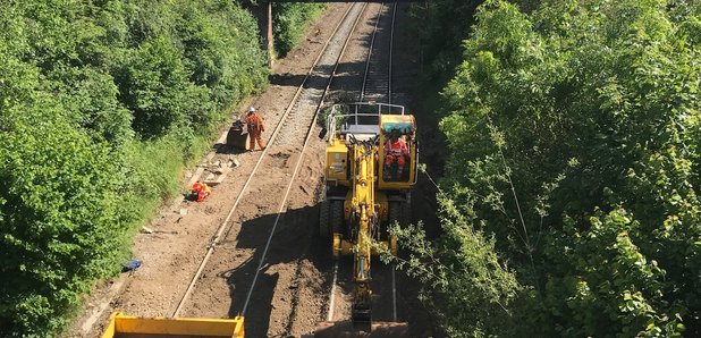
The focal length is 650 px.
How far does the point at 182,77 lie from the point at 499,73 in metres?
11.8

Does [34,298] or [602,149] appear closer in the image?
[602,149]

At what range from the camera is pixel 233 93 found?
2652cm

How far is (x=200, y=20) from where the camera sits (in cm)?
2536

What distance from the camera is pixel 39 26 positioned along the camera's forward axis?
16.7 meters

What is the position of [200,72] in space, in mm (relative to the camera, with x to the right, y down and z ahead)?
(-5515, -3559, 23953)

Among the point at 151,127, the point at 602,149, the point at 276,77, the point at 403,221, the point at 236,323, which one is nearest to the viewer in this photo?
the point at 602,149

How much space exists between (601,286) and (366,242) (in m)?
5.94

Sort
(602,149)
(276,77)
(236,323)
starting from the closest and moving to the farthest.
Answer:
1. (602,149)
2. (236,323)
3. (276,77)

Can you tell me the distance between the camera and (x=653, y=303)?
632cm

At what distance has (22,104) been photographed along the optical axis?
1377cm

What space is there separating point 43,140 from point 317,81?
808 inches

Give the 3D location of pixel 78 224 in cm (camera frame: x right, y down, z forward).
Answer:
(-513, 104, 1232)

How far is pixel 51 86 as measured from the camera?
15.9m

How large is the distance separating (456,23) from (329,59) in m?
9.87

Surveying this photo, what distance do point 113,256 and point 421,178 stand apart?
1057 cm

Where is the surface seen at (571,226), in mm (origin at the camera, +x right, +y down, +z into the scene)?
(2542, 660, 7520)

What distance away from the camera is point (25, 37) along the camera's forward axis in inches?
616

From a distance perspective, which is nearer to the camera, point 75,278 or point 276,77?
point 75,278

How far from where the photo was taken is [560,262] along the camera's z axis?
826 centimetres

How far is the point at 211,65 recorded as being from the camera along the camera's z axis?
78.5 feet

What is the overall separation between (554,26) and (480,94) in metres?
3.11

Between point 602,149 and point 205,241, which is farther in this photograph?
point 205,241
